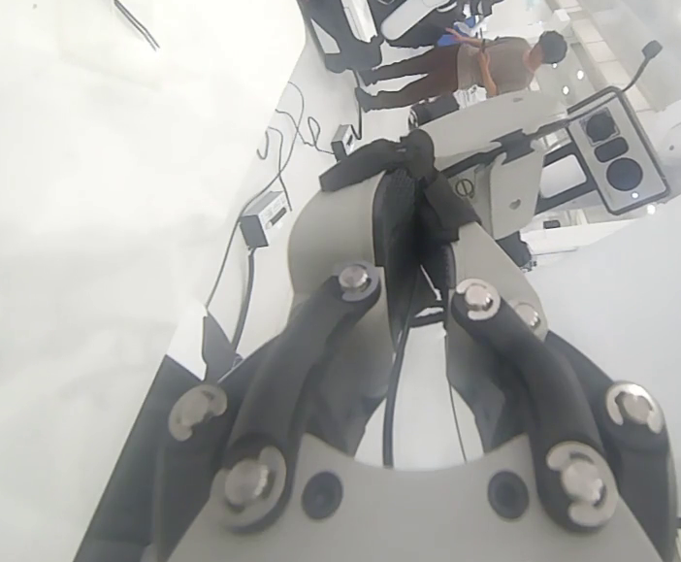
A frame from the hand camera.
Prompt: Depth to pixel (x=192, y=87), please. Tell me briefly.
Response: 17.1 inches or so.

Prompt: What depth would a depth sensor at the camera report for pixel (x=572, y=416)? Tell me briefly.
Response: 2.7 inches.

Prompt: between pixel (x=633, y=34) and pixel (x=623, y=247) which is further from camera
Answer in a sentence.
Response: Pixel (x=633, y=34) is the more distant one.

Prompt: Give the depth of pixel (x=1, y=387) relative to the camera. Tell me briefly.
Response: Estimated at 11.7 inches.

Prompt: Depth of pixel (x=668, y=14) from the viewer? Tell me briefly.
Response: About 152.0 inches.

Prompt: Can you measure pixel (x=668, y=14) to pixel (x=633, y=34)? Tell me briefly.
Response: Approximately 16.8 inches.

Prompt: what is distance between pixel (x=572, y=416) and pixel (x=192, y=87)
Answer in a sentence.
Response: My estimate is 18.2 inches.

